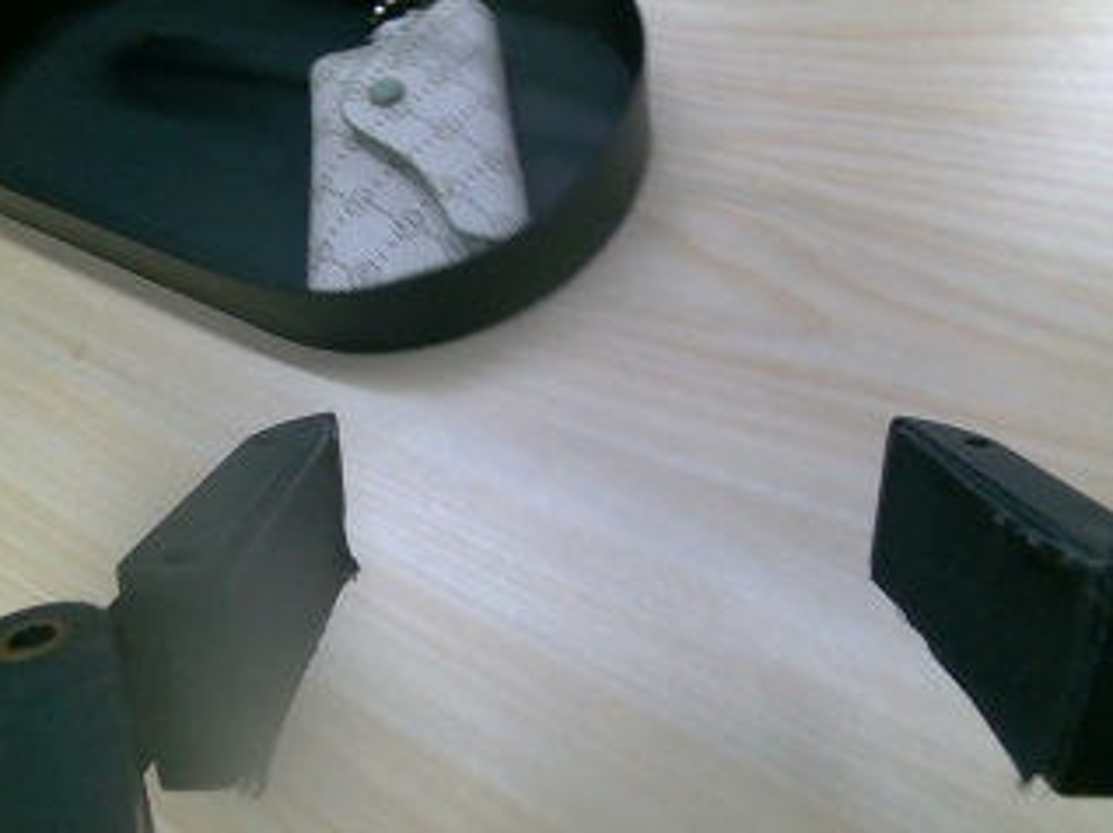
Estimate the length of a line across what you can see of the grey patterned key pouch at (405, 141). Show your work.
True span ≈ 6.0 cm
Opposite edges: (312, 158), (508, 124)
Span in the image = √((508 - 312)² + (158 - 124)²) = 199 px
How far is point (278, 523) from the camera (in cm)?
7.8
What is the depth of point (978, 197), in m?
0.201
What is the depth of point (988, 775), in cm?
14.0
